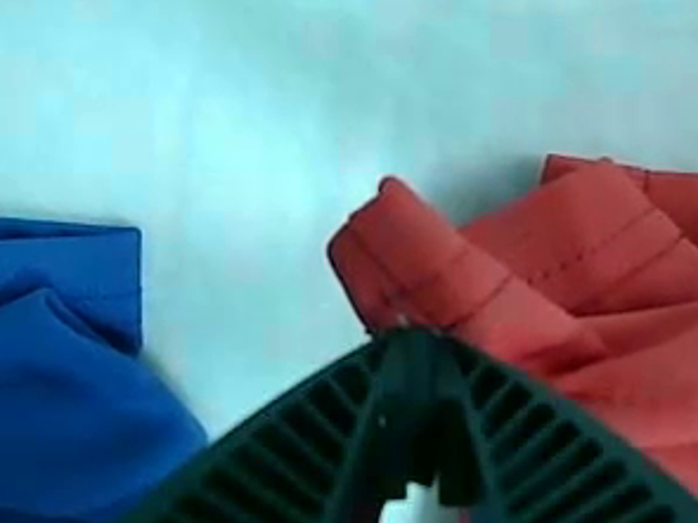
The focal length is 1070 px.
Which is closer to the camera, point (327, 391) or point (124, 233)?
point (327, 391)

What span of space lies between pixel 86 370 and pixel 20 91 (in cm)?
5.1

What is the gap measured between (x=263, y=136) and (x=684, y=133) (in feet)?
0.25

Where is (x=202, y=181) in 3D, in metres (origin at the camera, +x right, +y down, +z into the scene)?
(-0.026, -0.015, 0.200)

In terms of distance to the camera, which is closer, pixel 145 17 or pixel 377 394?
pixel 377 394

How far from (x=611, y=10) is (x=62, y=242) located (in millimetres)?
106

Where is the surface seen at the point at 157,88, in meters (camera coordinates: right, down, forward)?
(-0.034, -0.031, 0.194)

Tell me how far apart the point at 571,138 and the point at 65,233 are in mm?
93

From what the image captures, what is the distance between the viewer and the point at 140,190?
202mm

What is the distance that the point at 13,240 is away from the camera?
0.20 metres

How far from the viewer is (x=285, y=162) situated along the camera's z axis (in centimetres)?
19.6

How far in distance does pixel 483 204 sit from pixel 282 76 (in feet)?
0.14

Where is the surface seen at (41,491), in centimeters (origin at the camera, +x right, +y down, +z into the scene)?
(-5.4, 4.1, 20.2)

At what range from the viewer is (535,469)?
0.10m

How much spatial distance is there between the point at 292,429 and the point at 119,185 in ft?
0.33

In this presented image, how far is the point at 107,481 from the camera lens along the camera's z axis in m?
0.20

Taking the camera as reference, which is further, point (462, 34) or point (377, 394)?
point (462, 34)

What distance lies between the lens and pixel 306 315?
20.8 centimetres

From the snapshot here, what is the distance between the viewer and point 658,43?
0.585ft

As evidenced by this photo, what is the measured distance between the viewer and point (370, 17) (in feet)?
0.60

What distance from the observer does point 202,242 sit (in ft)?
0.67
